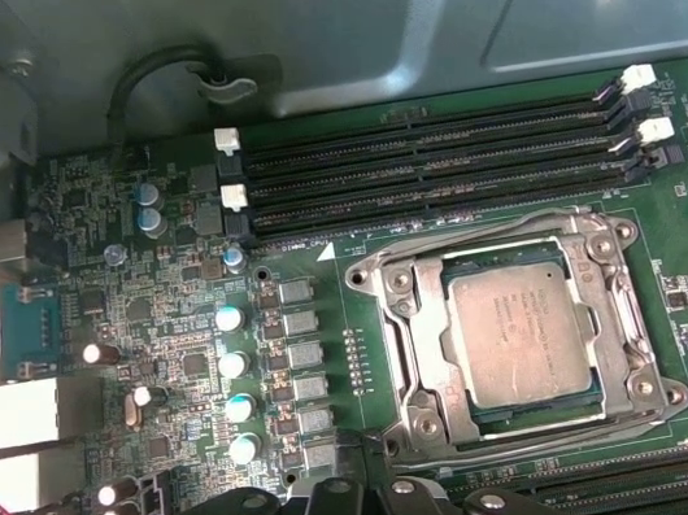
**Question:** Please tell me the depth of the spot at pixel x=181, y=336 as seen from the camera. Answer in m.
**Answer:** It's about 0.17 m away.

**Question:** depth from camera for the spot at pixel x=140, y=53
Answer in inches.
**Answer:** 6 in.

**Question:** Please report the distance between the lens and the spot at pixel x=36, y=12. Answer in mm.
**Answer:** Maybe 121 mm.

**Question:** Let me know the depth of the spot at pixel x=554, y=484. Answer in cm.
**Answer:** About 16 cm.

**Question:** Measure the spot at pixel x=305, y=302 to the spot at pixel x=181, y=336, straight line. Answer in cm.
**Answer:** My estimate is 4 cm.

